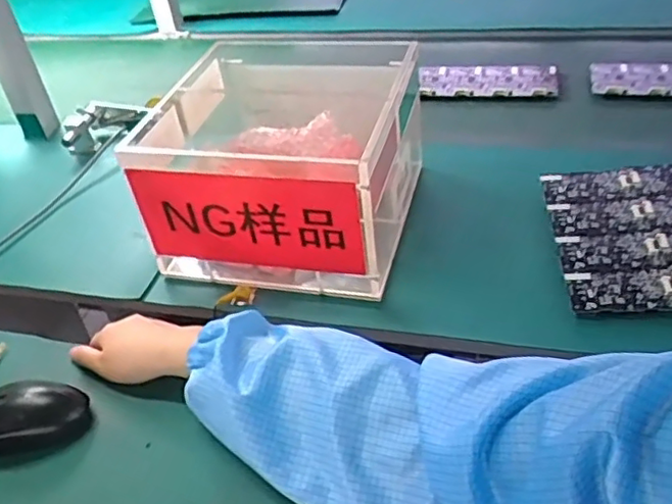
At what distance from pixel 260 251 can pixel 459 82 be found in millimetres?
506

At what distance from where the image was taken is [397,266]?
26.93 inches

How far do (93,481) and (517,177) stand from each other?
1.828 feet

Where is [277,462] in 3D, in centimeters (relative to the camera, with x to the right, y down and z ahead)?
(-4.2, 15.1, 46.8)

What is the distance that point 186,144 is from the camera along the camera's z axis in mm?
753

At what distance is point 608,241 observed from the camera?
26.42 inches

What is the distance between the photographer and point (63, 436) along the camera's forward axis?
1.758 feet

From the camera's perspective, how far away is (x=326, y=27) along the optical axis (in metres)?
1.271

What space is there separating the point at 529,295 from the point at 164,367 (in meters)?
0.348

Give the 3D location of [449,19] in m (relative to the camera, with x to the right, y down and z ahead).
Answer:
(0.202, -0.411, 1.154)

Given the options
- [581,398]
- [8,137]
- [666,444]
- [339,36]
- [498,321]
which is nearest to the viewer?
[666,444]

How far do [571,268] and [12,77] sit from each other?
32.14 inches

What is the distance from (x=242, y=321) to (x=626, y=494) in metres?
0.327

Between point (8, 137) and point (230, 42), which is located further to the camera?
point (230, 42)

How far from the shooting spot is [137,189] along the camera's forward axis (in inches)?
25.58

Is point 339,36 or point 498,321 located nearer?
point 498,321

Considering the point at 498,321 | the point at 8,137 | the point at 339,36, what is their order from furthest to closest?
the point at 339,36 → the point at 8,137 → the point at 498,321

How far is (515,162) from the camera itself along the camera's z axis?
80.1 cm

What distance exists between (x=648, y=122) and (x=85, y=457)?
2.468 feet

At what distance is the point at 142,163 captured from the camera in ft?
2.038

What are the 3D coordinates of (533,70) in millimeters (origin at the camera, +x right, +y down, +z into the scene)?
(300, -275, 989)

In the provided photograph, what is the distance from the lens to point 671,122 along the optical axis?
82.0 cm

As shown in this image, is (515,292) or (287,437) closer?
(287,437)
